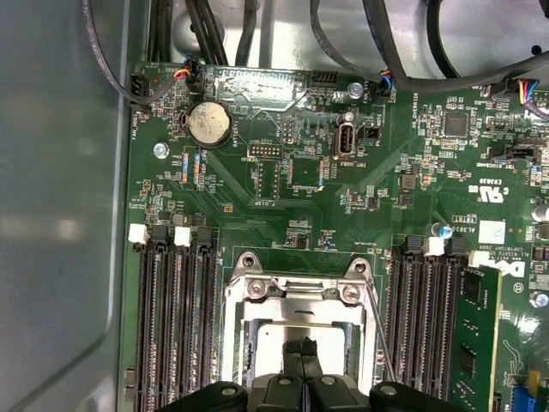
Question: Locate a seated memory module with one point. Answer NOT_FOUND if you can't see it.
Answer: [481, 336]

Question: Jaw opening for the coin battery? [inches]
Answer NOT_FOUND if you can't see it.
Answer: 0.9

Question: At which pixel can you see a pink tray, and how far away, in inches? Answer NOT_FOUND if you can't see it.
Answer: NOT_FOUND

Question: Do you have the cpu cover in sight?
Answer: yes

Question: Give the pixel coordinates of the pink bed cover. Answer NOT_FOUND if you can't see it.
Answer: NOT_FOUND

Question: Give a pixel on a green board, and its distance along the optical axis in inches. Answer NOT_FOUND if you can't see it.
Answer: [282, 189], 6.7 inches

